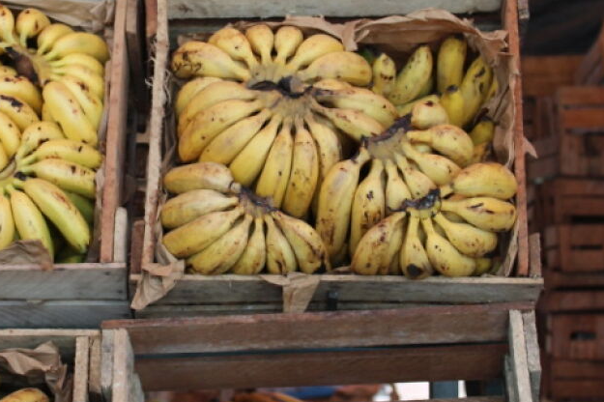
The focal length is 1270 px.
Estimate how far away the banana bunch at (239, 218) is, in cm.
305.1
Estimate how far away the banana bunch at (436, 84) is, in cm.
350.8
